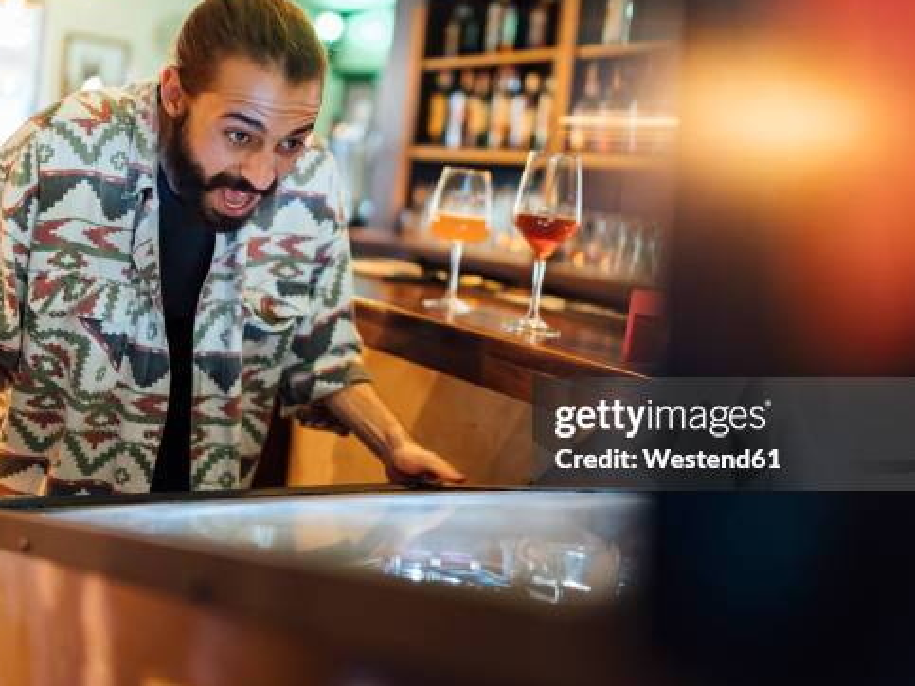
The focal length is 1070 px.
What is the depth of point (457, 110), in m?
4.188
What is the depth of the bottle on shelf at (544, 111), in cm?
368.4
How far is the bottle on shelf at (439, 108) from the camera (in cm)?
434.8
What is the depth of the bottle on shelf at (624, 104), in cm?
332.2
